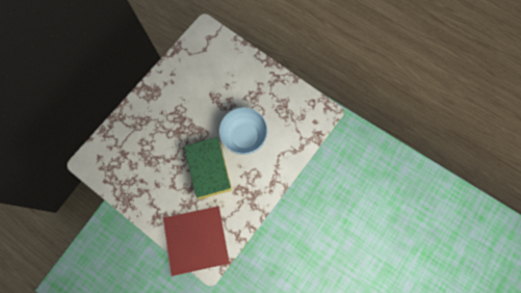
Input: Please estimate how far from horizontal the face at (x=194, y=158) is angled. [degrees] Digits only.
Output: 0
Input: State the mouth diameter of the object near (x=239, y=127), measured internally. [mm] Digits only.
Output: 87
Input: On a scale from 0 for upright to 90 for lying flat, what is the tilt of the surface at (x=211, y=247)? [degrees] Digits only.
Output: 90
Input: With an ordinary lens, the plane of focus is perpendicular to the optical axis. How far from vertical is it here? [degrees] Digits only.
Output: 76
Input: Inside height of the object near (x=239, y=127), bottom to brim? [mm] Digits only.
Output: 37
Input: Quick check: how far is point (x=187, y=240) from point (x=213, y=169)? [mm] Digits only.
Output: 136
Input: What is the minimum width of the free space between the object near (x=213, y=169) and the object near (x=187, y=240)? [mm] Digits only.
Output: 19
